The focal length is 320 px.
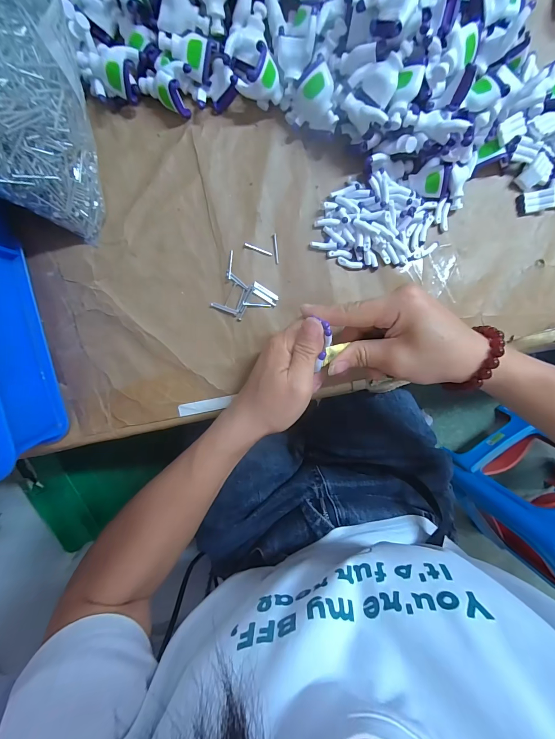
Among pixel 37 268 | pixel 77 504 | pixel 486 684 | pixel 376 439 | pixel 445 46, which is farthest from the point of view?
pixel 77 504

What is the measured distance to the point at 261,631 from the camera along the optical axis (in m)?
0.198

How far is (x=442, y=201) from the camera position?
28.4 cm

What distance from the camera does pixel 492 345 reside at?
21.2 cm

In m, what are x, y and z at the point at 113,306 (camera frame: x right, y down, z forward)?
(-0.147, -0.057, 0.286)

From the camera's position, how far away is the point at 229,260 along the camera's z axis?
0.281 meters

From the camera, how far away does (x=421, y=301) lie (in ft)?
0.675

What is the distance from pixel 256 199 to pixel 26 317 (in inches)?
8.86

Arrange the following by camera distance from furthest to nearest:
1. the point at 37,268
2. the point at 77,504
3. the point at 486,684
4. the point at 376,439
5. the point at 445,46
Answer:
the point at 77,504 → the point at 376,439 → the point at 37,268 → the point at 445,46 → the point at 486,684

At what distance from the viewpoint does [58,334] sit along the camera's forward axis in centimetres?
29.4

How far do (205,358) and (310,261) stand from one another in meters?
0.128

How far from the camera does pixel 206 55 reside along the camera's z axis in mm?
248

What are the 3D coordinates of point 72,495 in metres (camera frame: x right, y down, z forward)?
(-0.341, 0.209, 0.532)

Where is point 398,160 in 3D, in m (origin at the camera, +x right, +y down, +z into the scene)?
(0.104, -0.180, 0.275)

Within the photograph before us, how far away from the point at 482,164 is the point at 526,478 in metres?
1.232

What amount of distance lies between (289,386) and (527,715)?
19.1cm

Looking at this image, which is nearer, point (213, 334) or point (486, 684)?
point (486, 684)

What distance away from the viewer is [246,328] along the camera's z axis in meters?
0.292

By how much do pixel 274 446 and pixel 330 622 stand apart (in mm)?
199

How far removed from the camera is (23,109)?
19.2cm

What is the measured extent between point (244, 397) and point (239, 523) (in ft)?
0.658

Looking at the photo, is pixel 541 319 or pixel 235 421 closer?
pixel 235 421

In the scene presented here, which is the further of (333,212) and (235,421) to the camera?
(333,212)
